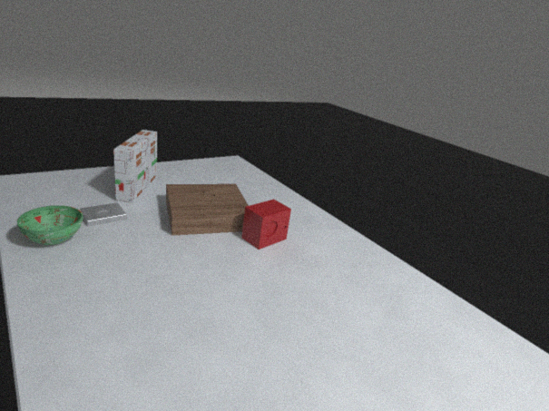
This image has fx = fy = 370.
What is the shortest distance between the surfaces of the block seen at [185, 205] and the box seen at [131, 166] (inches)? ~2.1 inches
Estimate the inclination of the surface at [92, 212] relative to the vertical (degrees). ~90 deg
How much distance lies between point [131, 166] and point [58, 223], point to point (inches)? ~5.9 inches
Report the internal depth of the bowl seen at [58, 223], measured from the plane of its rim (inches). ~1.3 inches
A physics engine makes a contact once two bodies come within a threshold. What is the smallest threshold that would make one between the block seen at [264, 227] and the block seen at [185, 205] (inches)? ~0.4 inches
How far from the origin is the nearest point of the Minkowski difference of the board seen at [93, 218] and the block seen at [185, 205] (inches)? ~2.7 inches
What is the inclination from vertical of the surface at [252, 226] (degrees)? ~0 deg
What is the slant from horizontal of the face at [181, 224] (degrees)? ~90 deg
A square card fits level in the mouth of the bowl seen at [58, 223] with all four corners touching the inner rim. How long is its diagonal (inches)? ~3.1 inches
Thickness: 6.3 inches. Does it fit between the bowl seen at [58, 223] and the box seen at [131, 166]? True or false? false
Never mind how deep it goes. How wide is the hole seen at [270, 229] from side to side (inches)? ~1.2 inches
